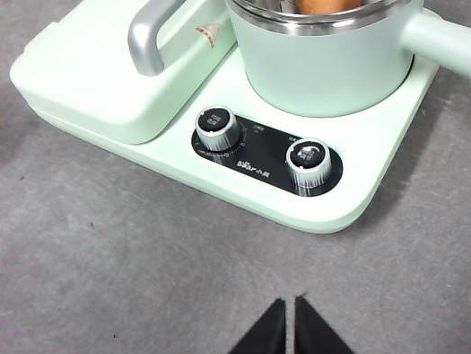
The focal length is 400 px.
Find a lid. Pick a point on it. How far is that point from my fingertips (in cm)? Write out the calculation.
Where the fingertips would meet: at (291, 311), depth ≈ 12.3 cm
Lid: at (76, 74), depth ≈ 35.7 cm
Ahead = object depth - fingertip depth = 35.7 - 12.3 = 23.4 cm
Right of the fingertips ≈ -18.6 cm
Down from the fingertips ≈ -15.3 cm
Total distance = sqrt(ahead^2 + right^2 + down^2) = sqrt(23.4^2 + (-18.6)^2 + (-15.3)^2) = 33.6 cm
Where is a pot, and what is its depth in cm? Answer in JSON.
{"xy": [331, 65], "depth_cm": 29.2}
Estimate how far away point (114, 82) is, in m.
0.344
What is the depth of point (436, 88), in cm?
41.6
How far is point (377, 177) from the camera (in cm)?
30.8
